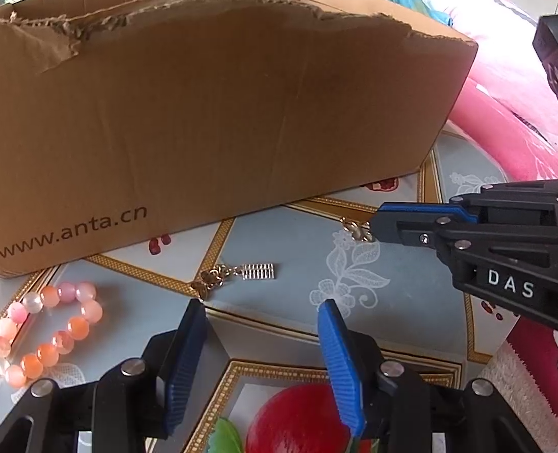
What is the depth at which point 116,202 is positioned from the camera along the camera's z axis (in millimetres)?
118

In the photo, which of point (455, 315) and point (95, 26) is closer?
point (95, 26)

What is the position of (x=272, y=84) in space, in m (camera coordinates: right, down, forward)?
(-0.002, -0.054, 0.111)

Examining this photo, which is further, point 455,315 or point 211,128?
point 455,315

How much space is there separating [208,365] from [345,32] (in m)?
0.141

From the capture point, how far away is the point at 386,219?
0.469 ft

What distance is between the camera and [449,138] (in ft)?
0.873

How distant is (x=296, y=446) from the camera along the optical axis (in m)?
0.096

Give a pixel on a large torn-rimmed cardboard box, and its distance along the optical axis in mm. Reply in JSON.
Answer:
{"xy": [181, 121], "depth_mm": 105}

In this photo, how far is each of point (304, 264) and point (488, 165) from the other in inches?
8.69

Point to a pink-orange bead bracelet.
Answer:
[46, 335]

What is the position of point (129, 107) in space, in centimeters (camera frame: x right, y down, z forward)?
(-4.9, -4.0, 9.1)

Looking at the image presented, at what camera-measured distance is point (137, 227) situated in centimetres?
13.4

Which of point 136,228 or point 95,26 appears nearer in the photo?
point 95,26

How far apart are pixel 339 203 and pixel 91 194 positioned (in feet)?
0.448

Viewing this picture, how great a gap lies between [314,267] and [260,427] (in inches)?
3.16

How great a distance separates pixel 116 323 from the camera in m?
0.115

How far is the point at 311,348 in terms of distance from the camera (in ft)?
0.409

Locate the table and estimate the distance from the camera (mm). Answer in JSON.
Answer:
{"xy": [406, 299], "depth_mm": 150}

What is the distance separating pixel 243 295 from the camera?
0.447 feet
